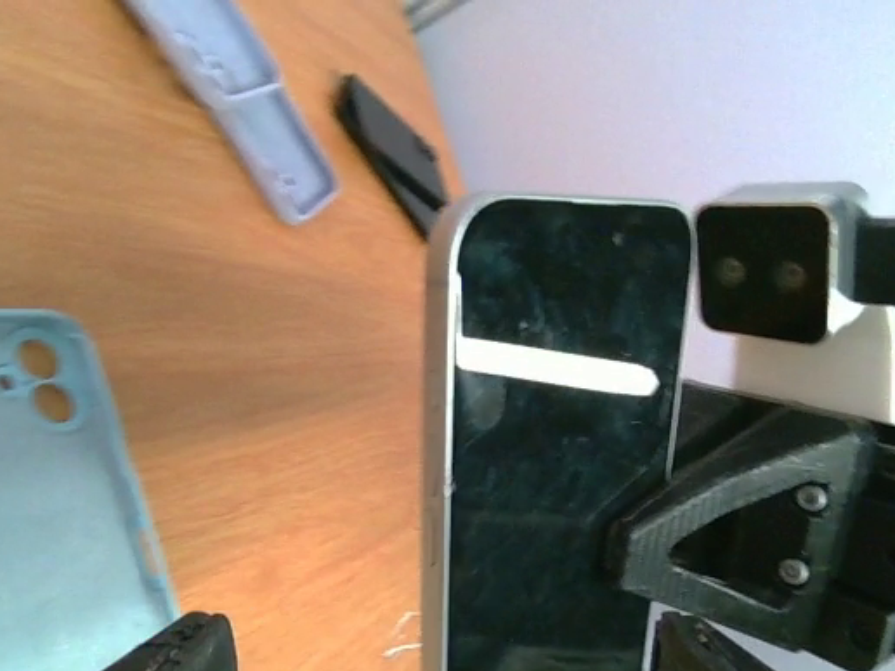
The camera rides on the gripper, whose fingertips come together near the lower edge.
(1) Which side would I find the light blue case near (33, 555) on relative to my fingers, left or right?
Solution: left
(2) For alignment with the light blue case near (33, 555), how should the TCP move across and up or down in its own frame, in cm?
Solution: left: 13.9 centimeters, then down: 7.1 centimeters
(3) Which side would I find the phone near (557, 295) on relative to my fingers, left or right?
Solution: right
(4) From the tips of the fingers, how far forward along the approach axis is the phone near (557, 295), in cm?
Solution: 5.3 centimeters
